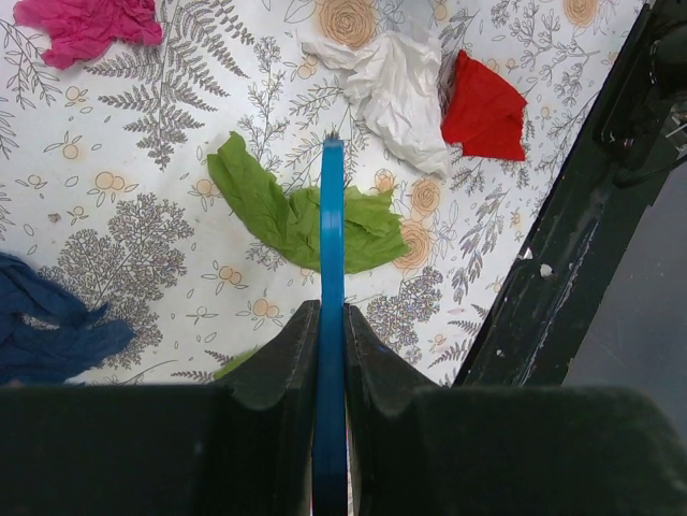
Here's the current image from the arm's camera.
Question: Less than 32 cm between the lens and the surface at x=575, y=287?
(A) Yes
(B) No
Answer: (B) No

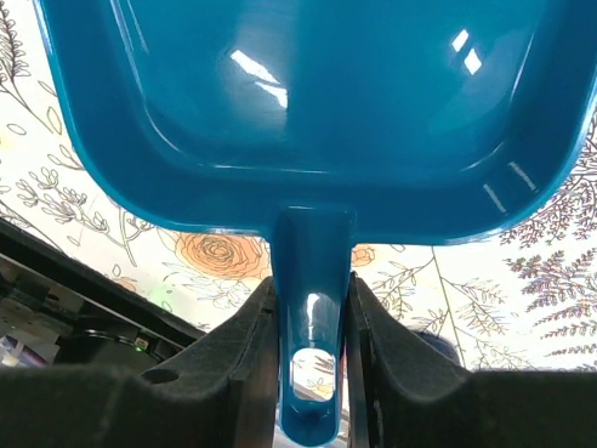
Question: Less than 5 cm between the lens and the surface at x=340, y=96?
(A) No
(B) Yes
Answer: (A) No

